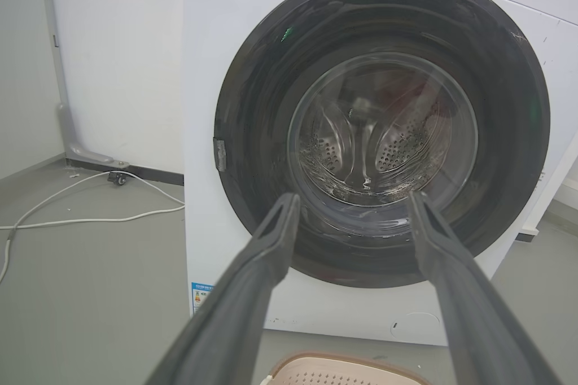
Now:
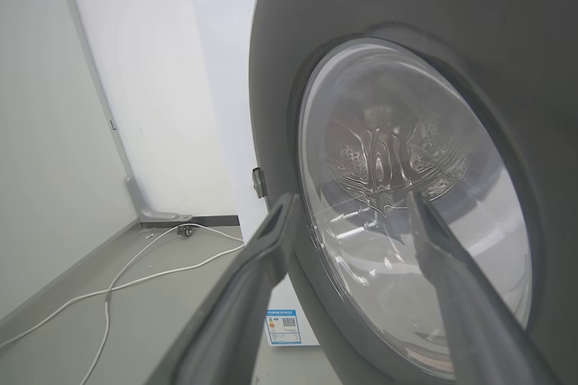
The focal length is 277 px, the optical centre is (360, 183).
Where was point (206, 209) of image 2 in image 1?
[146, 160]
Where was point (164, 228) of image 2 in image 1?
[93, 170]
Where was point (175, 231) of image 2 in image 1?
[106, 176]
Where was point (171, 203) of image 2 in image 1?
[106, 145]
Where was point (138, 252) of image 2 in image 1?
[57, 191]
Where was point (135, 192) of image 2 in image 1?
[66, 124]
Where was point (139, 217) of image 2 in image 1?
[66, 152]
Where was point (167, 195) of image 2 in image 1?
[105, 135]
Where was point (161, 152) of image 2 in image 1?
[107, 86]
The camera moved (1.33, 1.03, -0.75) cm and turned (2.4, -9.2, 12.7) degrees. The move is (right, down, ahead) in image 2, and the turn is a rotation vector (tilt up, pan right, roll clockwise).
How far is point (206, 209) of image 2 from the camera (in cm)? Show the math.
Same point in image 1: (146, 160)
Lens distortion: small
Corrected for the turn = (146, 160) rotated by (-2.4, 9.2, -12.7) degrees = (211, 212)
Shift in x = 211 - 206 = 5 px, too small to triangulate
Depth ≈ 114.2 cm
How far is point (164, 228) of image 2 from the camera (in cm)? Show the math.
Same point in image 1: (93, 170)
Lens distortion: too large to triangulate
Depth ≈ 115.2 cm
